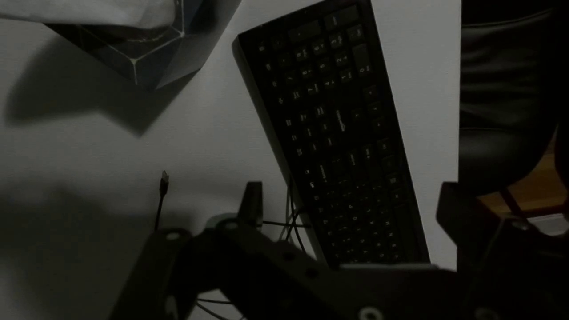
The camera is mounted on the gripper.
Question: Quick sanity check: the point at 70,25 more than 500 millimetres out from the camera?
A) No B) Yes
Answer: A

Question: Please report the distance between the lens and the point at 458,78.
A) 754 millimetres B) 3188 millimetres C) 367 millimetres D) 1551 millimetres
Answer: C

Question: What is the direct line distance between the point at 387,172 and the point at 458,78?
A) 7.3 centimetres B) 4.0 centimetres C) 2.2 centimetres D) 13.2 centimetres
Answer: D

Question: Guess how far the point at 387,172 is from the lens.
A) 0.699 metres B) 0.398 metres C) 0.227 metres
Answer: B

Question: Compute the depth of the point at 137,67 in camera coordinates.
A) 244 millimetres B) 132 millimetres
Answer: A

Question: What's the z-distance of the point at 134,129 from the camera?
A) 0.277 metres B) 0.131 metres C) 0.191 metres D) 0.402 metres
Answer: D

